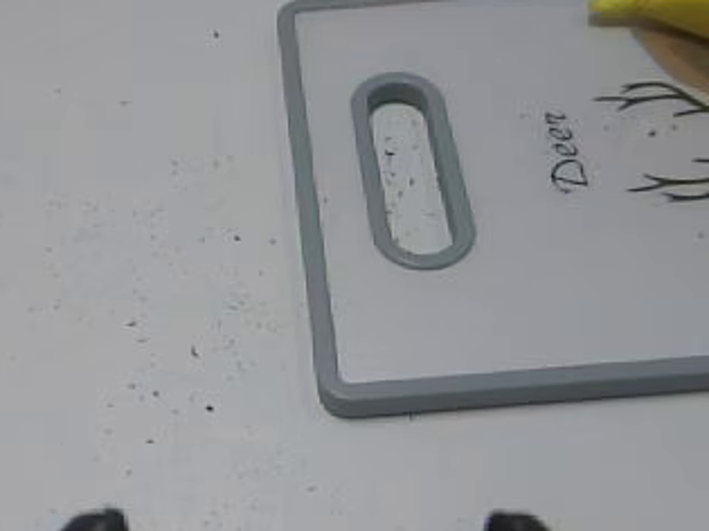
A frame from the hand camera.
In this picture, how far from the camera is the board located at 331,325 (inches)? About 16.0 inches.
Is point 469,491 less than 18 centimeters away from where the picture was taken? nope
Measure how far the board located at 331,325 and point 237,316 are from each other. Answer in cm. Around 3.6 centimeters.
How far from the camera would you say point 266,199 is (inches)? The camera is 17.7 inches from point 266,199.
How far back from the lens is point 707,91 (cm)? Close to 48.4 centimeters.
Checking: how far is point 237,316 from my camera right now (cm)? Roughly 41.2 centimeters.
